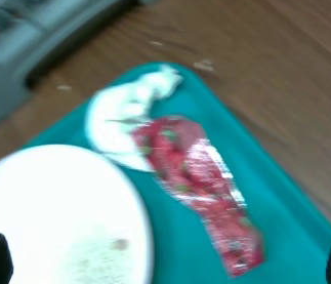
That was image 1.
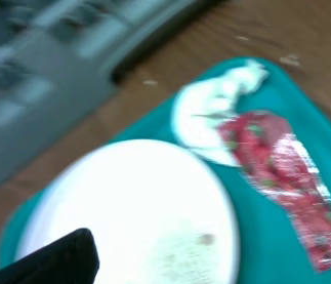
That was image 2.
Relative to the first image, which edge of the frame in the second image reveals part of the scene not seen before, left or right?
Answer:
left
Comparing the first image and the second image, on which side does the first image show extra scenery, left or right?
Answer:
right
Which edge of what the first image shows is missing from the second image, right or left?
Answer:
right
